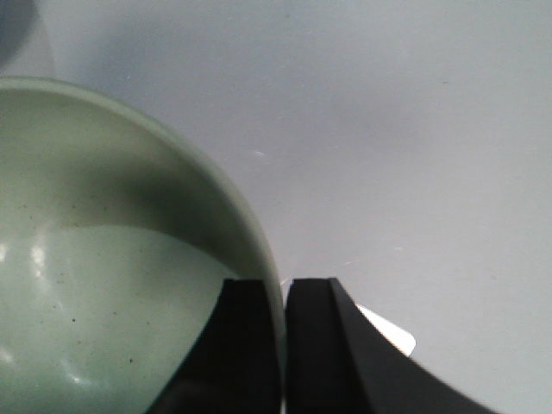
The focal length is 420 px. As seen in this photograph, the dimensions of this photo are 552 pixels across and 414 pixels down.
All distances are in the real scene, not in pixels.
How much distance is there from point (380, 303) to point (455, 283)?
4.1cm

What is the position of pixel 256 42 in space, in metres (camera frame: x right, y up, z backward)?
(-0.009, 0.085, -0.236)

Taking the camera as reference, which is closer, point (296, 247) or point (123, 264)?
point (123, 264)

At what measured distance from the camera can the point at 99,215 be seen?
0.16m

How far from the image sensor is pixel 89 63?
0.24 m

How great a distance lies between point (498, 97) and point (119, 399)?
22.6 centimetres

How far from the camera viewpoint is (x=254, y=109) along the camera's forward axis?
23.7 centimetres

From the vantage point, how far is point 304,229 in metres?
0.24

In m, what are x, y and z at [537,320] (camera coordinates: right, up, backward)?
(0.140, -0.065, -0.226)

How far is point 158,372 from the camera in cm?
15.9

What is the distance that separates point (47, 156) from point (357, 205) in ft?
0.50

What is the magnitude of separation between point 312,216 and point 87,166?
0.403 ft

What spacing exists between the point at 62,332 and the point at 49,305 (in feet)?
0.04

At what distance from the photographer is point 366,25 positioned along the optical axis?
0.23 meters

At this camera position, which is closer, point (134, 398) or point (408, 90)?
point (134, 398)

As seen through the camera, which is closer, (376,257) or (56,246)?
(56,246)

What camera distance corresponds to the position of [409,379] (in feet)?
0.24

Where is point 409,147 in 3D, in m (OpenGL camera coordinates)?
(0.073, 0.027, -0.230)

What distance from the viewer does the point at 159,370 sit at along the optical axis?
0.16m

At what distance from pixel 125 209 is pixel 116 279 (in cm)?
2.7

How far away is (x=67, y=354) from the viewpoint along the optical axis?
16.0 centimetres
